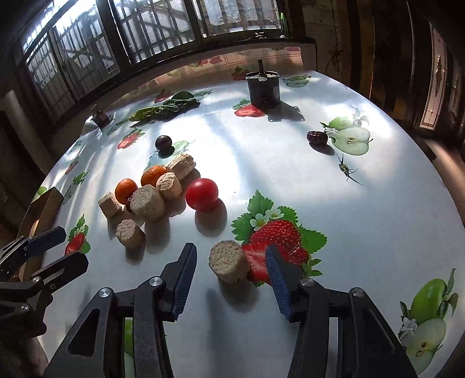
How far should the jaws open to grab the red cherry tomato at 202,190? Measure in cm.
I'd put it at 2.9 cm.
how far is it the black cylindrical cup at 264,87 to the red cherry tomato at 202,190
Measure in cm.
I get 22.3 cm.
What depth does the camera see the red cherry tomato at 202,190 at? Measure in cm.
Roughly 15.3 cm.
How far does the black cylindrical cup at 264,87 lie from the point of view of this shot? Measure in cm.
25.2 cm or so.
